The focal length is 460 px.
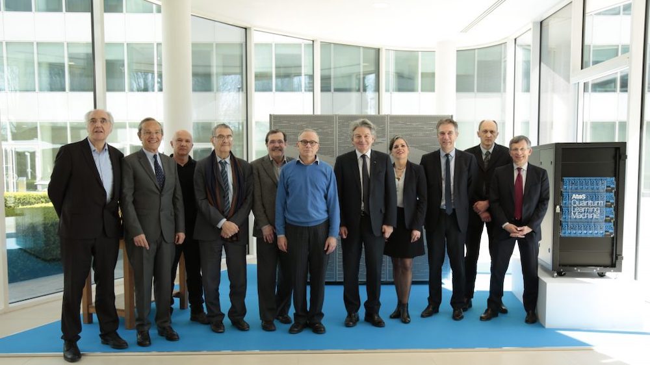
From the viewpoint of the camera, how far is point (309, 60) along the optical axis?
8.48 m

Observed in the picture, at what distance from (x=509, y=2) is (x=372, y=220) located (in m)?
4.41

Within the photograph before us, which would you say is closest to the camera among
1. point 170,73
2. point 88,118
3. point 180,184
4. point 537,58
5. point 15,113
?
point 88,118

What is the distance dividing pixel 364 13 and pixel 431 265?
14.2 feet

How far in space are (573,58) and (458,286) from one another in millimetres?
3796

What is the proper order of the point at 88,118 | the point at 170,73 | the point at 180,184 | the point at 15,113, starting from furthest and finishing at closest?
the point at 170,73, the point at 15,113, the point at 180,184, the point at 88,118

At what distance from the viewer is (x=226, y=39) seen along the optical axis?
24.4 ft

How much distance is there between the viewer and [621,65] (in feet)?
17.0

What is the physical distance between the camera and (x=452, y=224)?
14.7 ft

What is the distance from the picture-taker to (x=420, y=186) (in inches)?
174

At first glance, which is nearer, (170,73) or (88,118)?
(88,118)

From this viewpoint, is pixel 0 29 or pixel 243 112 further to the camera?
pixel 243 112

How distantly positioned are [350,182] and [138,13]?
409cm

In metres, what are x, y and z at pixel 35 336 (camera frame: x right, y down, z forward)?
(-2.58, 1.38, 4.10)

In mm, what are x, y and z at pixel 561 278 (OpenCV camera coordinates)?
(2296, 929, 4453)

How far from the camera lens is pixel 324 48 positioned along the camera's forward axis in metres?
8.69

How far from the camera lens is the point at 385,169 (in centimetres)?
421

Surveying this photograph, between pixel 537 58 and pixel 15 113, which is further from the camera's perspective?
pixel 537 58

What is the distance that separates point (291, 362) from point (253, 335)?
2.30 ft

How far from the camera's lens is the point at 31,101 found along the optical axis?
17.1 ft

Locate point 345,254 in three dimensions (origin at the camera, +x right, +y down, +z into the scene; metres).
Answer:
(0.19, 0.68, 4.34)

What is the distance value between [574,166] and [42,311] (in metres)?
5.65

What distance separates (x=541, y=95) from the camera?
7.46 metres
